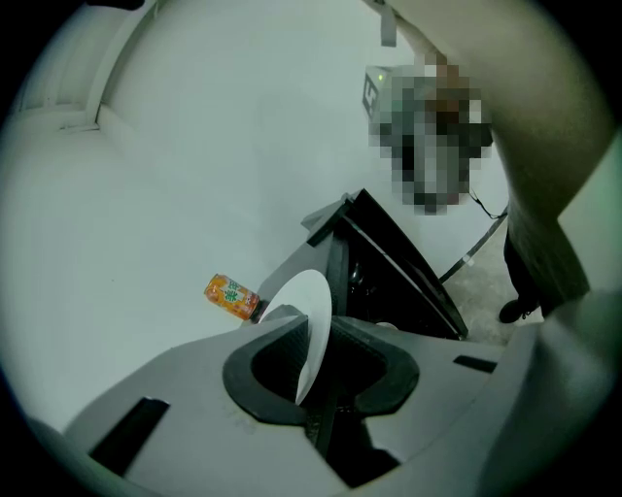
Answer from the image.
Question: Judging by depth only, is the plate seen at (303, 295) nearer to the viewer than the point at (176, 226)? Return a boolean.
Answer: true

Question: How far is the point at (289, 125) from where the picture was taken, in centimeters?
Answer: 44.6

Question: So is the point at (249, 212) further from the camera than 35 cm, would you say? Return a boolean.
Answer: true

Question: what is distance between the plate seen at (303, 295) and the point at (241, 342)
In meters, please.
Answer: 0.075

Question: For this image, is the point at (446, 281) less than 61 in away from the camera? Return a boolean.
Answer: true

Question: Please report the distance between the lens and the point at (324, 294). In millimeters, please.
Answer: 112

